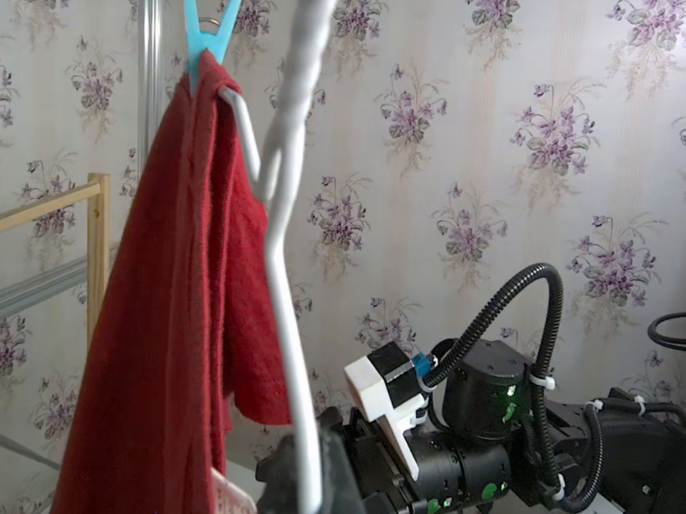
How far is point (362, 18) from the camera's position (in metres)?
0.796

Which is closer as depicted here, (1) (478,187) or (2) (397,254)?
(1) (478,187)

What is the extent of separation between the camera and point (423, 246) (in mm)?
878

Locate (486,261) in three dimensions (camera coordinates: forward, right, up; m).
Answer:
(0.850, 0.242, -0.001)

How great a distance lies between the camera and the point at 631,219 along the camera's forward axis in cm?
76.2

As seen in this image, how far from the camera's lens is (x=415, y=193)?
2.807ft

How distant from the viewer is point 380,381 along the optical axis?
36.1 centimetres

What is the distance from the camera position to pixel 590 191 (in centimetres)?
76.8

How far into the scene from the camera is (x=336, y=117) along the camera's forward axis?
86.1 cm

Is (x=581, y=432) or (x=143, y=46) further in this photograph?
(x=143, y=46)

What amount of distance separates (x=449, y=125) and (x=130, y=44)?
24.61 inches

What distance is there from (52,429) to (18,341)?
0.203 m

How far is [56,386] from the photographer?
0.908 meters

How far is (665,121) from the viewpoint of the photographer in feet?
2.321

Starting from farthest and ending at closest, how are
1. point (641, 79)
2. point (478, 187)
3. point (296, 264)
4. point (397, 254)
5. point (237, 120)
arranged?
point (296, 264)
point (397, 254)
point (478, 187)
point (641, 79)
point (237, 120)

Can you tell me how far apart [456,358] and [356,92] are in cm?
56.4

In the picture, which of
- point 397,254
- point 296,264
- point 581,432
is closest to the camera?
point 581,432

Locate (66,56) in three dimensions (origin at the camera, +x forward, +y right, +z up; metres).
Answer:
(0.759, -0.473, 0.319)

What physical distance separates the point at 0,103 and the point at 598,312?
980mm

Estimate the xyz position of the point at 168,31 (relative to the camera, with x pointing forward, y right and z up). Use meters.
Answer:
(0.902, -0.351, 0.425)

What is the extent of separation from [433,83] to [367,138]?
0.145 meters

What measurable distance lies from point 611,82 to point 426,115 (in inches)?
10.73

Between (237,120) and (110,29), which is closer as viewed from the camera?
(237,120)
